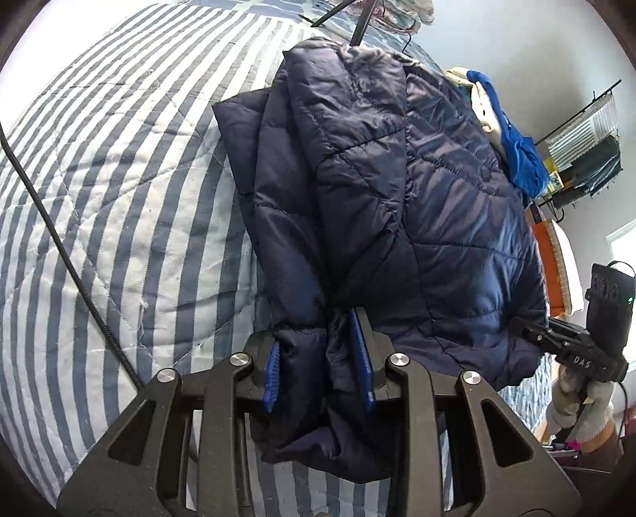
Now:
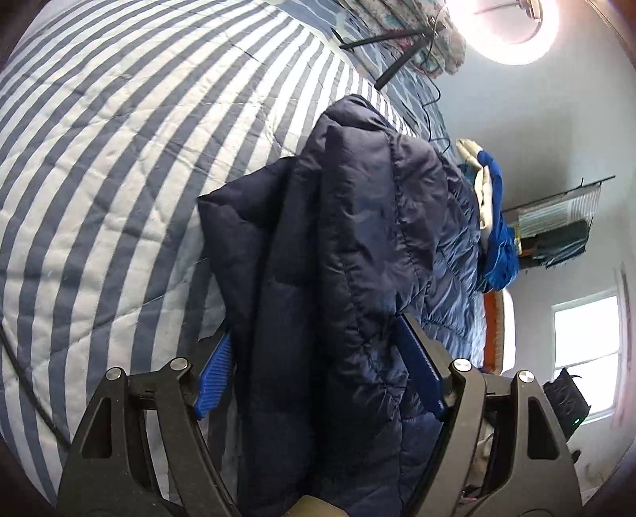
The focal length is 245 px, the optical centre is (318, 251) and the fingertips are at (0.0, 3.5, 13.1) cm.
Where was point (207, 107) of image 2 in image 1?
[211, 73]
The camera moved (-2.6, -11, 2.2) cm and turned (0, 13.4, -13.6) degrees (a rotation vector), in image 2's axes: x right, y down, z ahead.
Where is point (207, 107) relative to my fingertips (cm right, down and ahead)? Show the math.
Same point in image 1: (211, 73)
Lens distortion: too large to triangulate
Estimated depth ~ 14.0 cm
Right of the camera ~ -8.0 cm
Down from the camera ~ -10.4 cm
Offset = (right, down, depth) - fingertips = (-8.0, -10.4, 14.0) - (0.0, 3.5, 13.1) = (-8.0, -13.9, 0.9) cm
Between the fingers? no
